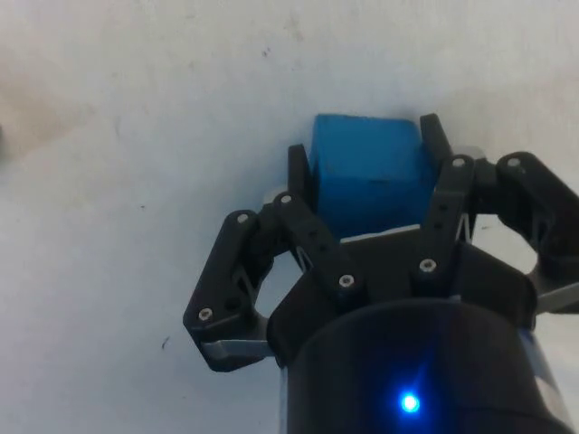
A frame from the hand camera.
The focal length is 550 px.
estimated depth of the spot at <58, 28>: 234 mm
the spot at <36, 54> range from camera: 242 mm
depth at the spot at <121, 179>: 288 mm
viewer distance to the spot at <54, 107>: 259 mm
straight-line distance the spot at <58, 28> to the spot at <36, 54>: 17 mm
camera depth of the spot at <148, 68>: 246 mm
